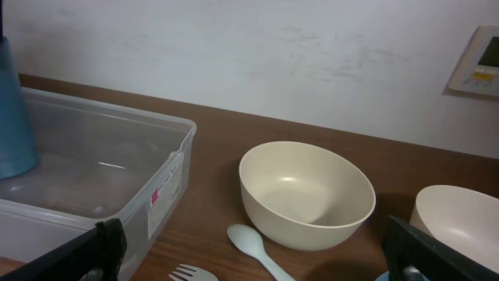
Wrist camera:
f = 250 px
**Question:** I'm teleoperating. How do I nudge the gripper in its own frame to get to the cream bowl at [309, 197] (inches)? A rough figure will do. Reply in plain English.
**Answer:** The TCP reaches the cream bowl at [309, 197] after a tool-frame translation of 4 inches right, 6 inches down and 9 inches forward.

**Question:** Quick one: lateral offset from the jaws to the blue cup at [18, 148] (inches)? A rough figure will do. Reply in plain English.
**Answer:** Just about 12 inches left.

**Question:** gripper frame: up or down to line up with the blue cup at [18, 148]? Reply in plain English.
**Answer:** To aim directly at the blue cup at [18, 148], the end effector must shift, in its own frame, down.

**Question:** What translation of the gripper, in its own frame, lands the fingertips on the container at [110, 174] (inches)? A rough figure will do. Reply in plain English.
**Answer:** In the end effector's own frame, reaching the container at [110, 174] takes a move of 8 inches left, 5 inches down and 9 inches forward.

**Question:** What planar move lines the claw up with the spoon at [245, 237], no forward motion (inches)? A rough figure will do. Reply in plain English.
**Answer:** Move the gripper 0 inches left and 6 inches down.

